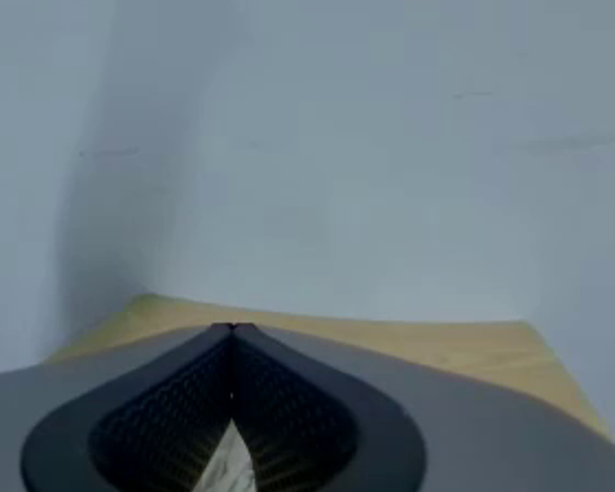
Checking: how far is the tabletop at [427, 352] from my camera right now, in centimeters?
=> 40.2 centimeters
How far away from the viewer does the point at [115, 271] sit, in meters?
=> 0.536 meters
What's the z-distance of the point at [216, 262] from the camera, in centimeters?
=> 49.3 centimeters
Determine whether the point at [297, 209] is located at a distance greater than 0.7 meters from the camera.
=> nope
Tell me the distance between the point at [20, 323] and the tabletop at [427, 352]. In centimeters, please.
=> 87.4 centimeters
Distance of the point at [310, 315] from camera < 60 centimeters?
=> yep
